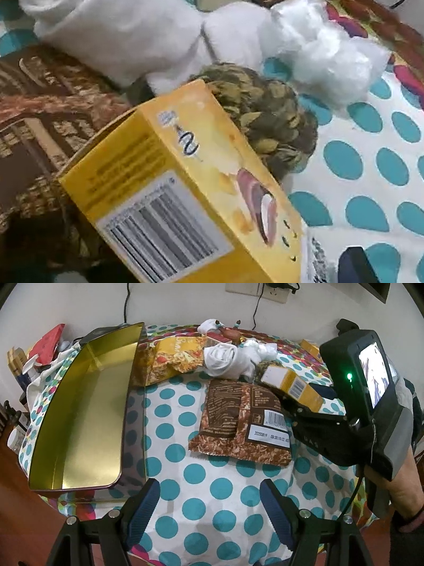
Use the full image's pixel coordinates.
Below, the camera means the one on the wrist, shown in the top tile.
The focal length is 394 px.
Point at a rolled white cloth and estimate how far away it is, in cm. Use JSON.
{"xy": [114, 9], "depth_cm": 13.4}
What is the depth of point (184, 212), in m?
0.083
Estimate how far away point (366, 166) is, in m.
0.210
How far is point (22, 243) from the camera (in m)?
0.088
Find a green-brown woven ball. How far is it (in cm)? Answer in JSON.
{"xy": [260, 104], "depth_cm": 14.1}
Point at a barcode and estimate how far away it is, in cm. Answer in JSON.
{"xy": [196, 227], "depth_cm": 8.4}
